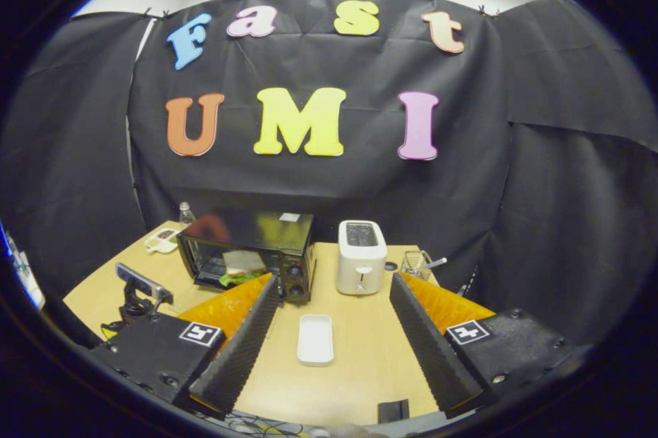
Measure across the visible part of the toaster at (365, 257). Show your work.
Real size ≈ 11.9 cm
Edges: (338, 257), (386, 258)
Size in pixels = √((386 − 338)² + (258 − 257)²) = 48 px
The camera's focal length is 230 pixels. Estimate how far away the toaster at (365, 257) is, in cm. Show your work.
Distance = focal length × real size ÷ size in pixels = 230 × 11.9 ÷ 48 = 57.0 cm
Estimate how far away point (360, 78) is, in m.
0.765
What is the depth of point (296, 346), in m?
0.369
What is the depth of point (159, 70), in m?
0.753
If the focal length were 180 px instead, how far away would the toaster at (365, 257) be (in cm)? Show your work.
Distance = focal length × real size ÷ size in pixels = 180 × 11.9 ÷ 48 = 44.6 cm
